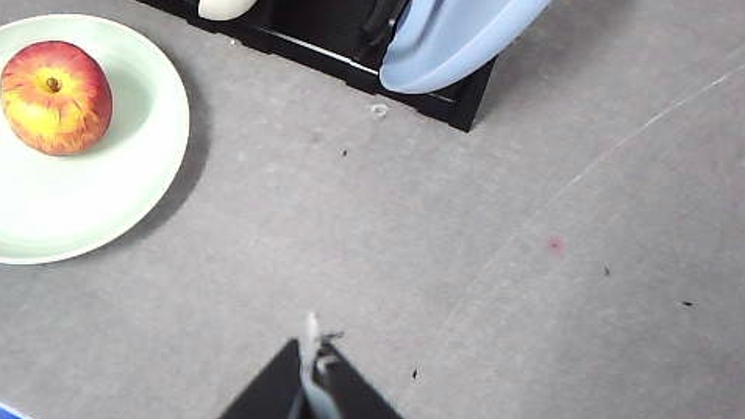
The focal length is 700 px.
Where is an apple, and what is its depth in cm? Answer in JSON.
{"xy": [53, 86], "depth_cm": 45.1}
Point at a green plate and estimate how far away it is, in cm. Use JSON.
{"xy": [2, 200], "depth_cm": 48.7}
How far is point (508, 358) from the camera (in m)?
0.450
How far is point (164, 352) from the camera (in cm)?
45.4
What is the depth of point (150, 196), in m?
0.478
